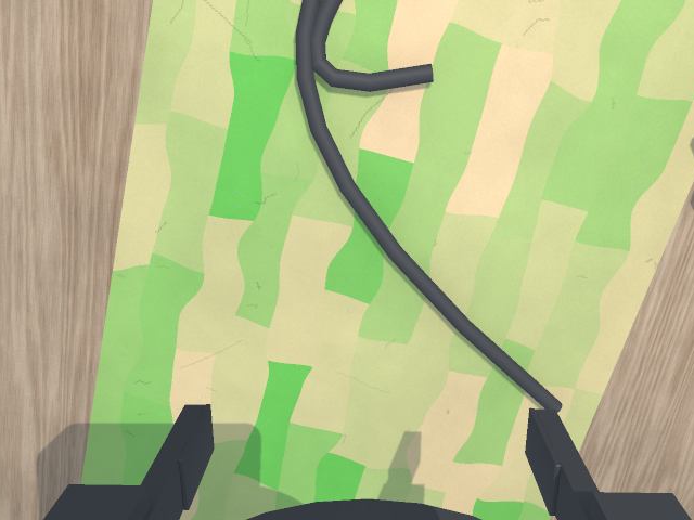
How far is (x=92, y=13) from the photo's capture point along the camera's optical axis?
22.4 centimetres

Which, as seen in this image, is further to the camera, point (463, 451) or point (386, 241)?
point (463, 451)

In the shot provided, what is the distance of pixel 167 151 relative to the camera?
237 millimetres

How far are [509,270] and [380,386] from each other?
2.91 inches

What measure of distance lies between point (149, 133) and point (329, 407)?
0.136 metres

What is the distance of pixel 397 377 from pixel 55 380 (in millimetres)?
149

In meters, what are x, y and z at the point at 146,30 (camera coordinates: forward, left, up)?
(0.225, 0.073, 0.084)

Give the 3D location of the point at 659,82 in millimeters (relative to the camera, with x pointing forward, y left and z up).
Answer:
(221, -115, 65)

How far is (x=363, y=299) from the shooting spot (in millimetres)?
251

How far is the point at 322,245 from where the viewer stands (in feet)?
0.804

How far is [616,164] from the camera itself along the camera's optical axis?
0.231m

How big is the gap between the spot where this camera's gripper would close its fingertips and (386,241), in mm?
96

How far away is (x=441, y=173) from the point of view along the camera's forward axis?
0.770 feet

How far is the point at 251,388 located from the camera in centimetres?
26.5

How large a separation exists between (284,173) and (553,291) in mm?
118

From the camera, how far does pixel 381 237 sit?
23.6cm

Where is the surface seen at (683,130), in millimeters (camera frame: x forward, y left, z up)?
(226, -127, 49)

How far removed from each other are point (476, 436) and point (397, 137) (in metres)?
0.135

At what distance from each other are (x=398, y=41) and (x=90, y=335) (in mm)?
174

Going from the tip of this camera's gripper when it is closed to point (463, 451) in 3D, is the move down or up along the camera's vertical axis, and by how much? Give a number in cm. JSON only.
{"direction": "down", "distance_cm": 4.2}

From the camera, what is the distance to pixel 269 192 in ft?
0.786
